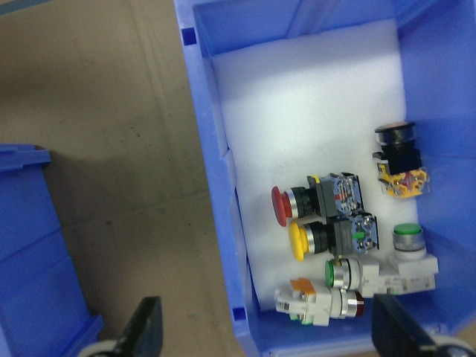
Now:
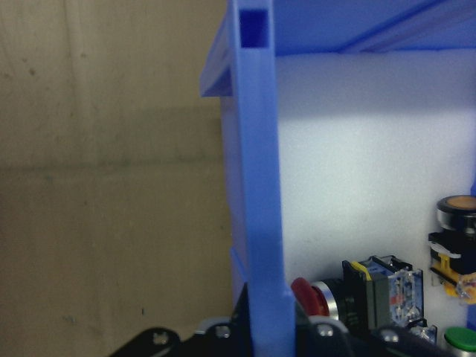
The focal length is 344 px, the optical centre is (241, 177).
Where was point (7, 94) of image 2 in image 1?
[124, 158]
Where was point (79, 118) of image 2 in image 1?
[174, 165]
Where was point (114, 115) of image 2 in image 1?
[198, 158]
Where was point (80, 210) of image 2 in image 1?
[186, 232]
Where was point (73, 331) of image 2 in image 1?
[196, 325]
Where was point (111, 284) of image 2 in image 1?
[218, 286]
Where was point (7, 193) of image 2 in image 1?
[135, 229]
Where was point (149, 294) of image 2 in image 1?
hidden
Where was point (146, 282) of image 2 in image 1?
hidden
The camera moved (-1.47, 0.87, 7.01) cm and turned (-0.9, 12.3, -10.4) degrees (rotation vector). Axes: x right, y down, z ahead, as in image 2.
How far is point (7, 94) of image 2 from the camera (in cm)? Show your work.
Same point in image 1: (124, 158)
Lens distortion: small
Corrected for the turn = (124, 158) rotated by (0.9, -12.3, 10.4) degrees = (41, 120)
Shift in x = 41 - 7 = 34 px
Pixels from centre = 41 - 241 = -200 px
Depth = (focal length * move right - pixels from centre * move ahead) / shift = (344 * (-1.47) - (-200) * 7.01) / 34 = (-505.68 - (-1402)) / 34 = 896.32 / 34 = 26.4 cm
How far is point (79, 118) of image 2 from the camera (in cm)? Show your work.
Same point in image 1: (174, 165)
Lens distortion: small
Corrected for the turn = (174, 165) rotated by (0.9, -12.3, 10.4) degrees = (97, 139)
Shift in y = 139 - 118 = 21 px
Pixels from centre = 139 - 177 = -38 px
Depth = (focal length * move down - pixels from centre * move ahead) / shift = (344 * 0.87 - (-38) * 7.01) / 21 = (299.28 - (-266.38)) / 21 = 565.66 / 21 = 26.9 cm
